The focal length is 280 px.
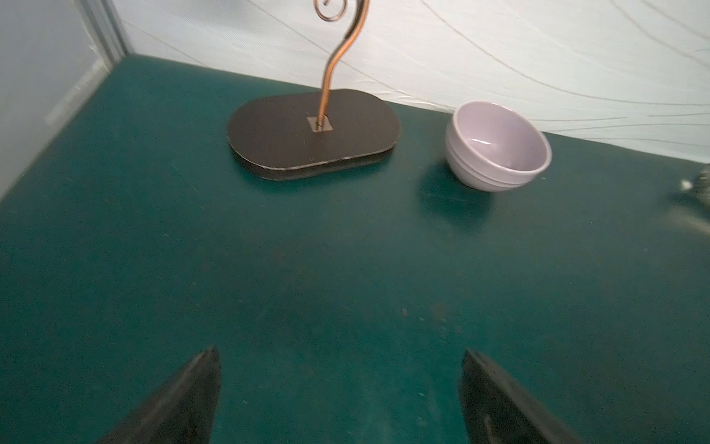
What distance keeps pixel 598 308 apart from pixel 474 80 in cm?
30.8

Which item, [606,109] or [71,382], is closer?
[71,382]

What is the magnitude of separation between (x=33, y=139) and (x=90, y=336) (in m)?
0.25

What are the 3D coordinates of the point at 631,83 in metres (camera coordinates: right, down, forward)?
(0.390, -0.184, 0.408)

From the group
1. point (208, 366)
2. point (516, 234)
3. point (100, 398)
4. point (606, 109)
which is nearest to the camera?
point (208, 366)

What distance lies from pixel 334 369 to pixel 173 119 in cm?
31.3

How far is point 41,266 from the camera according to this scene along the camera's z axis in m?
0.21

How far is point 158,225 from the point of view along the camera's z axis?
248 millimetres

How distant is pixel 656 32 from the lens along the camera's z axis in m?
0.36

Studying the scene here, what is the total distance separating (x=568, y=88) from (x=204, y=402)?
54.2cm

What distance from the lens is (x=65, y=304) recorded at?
0.661 ft

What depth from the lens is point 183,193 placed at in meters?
0.27

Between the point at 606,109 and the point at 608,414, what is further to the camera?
the point at 606,109

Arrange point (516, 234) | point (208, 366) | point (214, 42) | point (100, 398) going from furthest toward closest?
1. point (214, 42)
2. point (516, 234)
3. point (100, 398)
4. point (208, 366)

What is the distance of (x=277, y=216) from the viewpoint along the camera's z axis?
0.915 feet

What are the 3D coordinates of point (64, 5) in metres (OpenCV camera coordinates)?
(-0.338, -0.235, 0.294)

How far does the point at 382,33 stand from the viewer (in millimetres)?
365

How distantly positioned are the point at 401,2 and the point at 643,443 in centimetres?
46.6

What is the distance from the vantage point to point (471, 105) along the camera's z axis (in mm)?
342

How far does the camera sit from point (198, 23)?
1.133 ft

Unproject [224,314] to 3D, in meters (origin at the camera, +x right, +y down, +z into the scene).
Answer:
(-0.106, 0.070, 0.223)

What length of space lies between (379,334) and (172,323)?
0.547 ft
